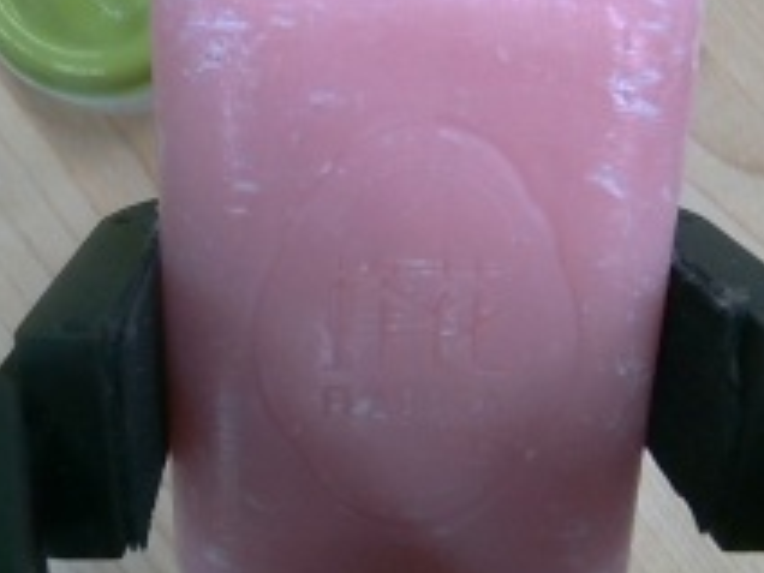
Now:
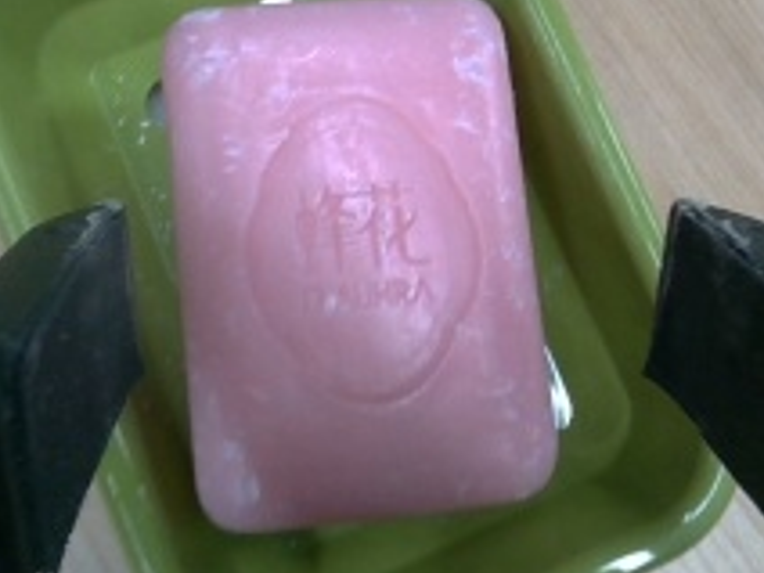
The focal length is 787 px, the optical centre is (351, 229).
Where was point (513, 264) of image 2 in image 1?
moved
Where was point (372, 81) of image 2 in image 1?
moved
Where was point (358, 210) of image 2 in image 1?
moved
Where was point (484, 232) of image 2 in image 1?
moved
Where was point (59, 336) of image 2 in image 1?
on the gripper
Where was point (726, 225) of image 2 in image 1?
on the gripper
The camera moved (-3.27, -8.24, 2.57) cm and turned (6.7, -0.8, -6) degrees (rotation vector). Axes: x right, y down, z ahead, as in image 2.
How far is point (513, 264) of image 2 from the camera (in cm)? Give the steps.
Match in image 1: it moved, so can't triangulate
Depth ~ 11.6 cm
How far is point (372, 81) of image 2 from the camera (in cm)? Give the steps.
Match in image 1: it moved, so can't triangulate
Depth ~ 11.6 cm
